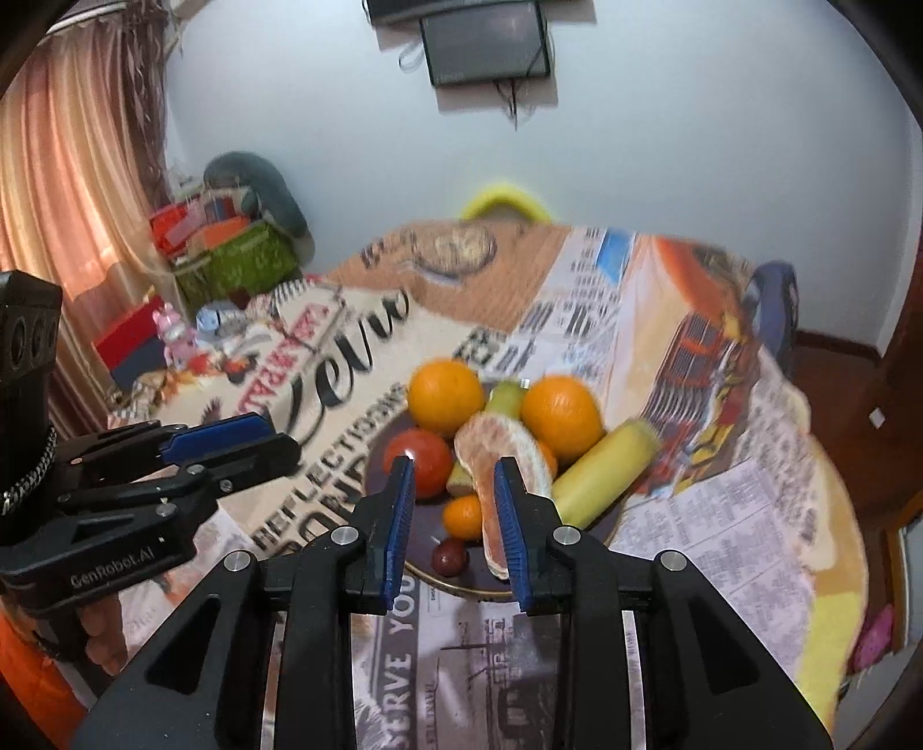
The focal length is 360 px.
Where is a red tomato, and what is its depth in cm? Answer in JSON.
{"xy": [431, 457], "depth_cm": 23.4}
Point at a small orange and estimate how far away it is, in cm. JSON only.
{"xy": [462, 514], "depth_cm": 21.0}
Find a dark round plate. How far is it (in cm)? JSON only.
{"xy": [479, 584], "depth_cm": 18.8}
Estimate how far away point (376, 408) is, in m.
0.339
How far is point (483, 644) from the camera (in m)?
0.170
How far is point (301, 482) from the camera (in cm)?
28.1
